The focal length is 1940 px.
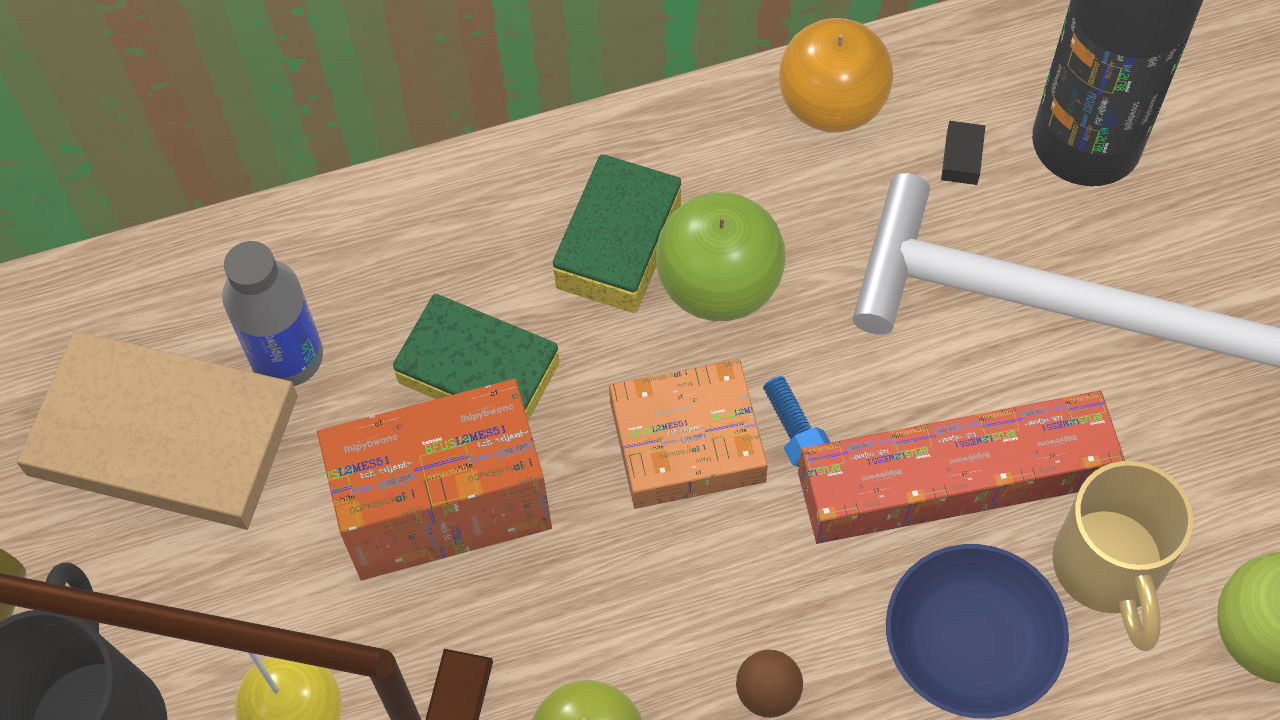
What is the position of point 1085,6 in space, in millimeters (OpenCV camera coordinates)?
(270, -214, 1177)

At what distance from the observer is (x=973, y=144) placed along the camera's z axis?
1.319 metres

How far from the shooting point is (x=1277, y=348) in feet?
4.057

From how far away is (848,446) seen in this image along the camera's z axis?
1.194 meters

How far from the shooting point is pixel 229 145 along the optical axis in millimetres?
1623

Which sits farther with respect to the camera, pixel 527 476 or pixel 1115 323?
pixel 1115 323

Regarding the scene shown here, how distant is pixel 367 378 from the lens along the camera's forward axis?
4.151 feet

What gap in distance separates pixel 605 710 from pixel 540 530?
150 mm

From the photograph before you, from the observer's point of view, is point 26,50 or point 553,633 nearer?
point 553,633

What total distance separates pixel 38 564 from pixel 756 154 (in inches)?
21.42

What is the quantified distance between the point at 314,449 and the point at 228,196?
1.671ft

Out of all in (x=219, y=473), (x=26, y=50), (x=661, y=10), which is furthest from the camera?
(x=661, y=10)

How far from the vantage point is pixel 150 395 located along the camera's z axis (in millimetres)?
1237

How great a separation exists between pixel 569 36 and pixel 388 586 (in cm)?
61.0

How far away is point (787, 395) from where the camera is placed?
1234mm

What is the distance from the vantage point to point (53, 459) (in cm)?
121.8

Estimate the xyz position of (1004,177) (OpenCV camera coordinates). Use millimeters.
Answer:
(249, -125, 1324)
